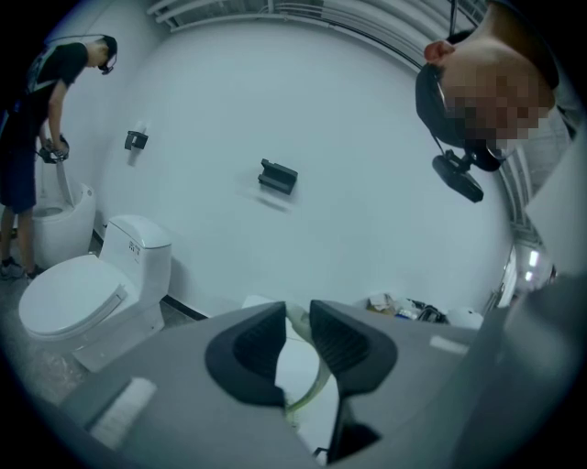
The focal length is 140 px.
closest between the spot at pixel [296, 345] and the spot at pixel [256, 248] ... spot at pixel [296, 345]
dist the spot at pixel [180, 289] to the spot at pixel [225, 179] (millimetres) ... 775
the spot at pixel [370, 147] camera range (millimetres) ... 644
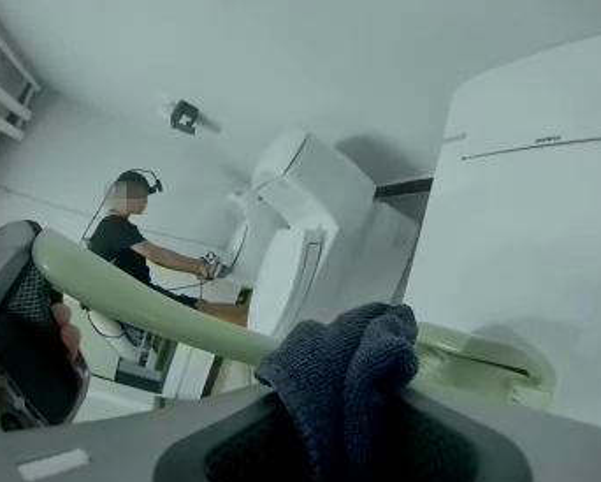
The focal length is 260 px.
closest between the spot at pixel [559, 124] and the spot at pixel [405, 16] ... spot at pixel [559, 124]
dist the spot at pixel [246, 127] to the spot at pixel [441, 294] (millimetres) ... 1238
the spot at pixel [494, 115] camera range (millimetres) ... 317
